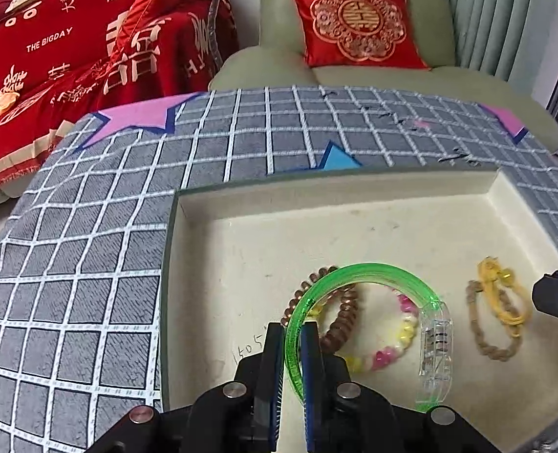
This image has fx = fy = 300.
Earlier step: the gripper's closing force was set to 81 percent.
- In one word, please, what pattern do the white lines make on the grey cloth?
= Grid
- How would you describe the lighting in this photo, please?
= Fairly even indoor lighting.
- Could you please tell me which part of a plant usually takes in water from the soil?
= The roots usually take in water from the soil.
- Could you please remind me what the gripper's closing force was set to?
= The gripper's closing force was set to 81 percent.
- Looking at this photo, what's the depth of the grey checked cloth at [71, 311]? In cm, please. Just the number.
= 17.6
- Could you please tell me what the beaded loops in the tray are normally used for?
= They are normally worn around the wrist as jewellery.
